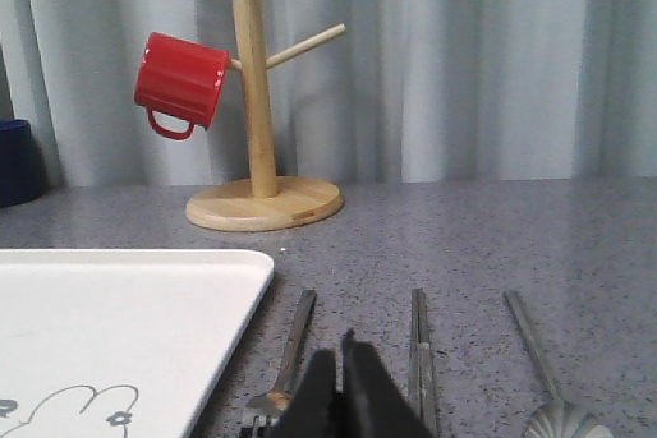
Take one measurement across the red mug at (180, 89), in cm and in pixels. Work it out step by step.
Physical size ≈ 6.7 cm
Edge pixels: (137, 78), (218, 99)
Apparent size = √((218 - 137)² + (99 - 78)²) = 84 px
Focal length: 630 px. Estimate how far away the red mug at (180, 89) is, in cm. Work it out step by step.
Distance = focal length × physical size / apparent size = 630 × 6.7 / 84 = 50.2 cm
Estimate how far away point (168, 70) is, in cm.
51.7
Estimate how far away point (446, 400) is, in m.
0.299
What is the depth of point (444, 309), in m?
0.387
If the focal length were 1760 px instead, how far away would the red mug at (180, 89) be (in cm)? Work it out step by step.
Distance = focal length × physical size / apparent size = 1760 × 6.7 / 84 = 140.4 cm
